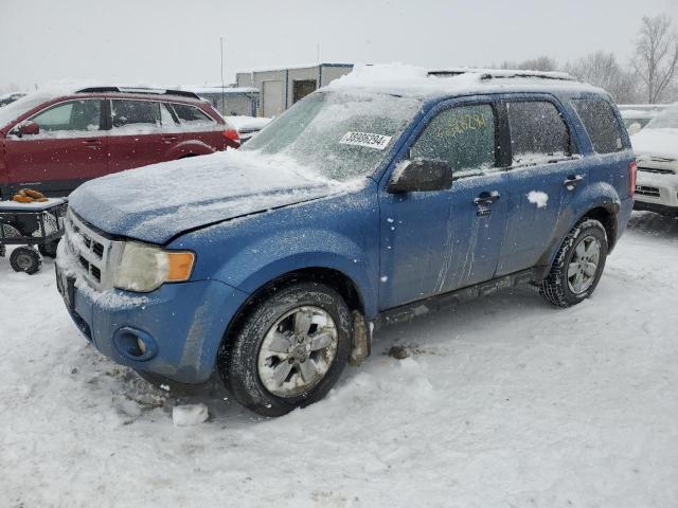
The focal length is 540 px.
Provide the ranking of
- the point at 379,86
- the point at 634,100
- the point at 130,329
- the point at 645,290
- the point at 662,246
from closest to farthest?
1. the point at 130,329
2. the point at 379,86
3. the point at 645,290
4. the point at 662,246
5. the point at 634,100

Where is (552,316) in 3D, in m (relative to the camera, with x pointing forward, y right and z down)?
(4.44, 1.74, 0.51)

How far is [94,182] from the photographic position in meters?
3.47

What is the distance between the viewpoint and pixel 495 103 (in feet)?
12.3

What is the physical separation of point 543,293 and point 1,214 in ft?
16.4

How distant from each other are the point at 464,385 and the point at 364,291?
894 millimetres

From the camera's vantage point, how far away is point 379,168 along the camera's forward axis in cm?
317

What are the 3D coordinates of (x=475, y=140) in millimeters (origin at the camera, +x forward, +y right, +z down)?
(3627, 907, -758)

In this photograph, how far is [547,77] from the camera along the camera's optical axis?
4.43 meters

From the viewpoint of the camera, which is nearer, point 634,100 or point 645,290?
point 645,290

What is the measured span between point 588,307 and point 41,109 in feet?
22.0

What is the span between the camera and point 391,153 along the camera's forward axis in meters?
3.20

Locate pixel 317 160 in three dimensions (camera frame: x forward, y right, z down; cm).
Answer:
(342, -14, -59)

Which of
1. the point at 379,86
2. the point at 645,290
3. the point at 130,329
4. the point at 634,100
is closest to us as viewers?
the point at 130,329

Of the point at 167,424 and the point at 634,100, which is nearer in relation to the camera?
the point at 167,424

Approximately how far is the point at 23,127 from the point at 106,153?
3.18 feet

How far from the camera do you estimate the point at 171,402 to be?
311cm

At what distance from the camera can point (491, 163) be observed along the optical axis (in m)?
3.68

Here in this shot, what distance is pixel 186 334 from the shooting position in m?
2.60

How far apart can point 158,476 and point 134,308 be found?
30.7 inches

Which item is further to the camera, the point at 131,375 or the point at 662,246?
the point at 662,246

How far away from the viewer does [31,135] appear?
6.74 m

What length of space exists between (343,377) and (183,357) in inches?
45.4
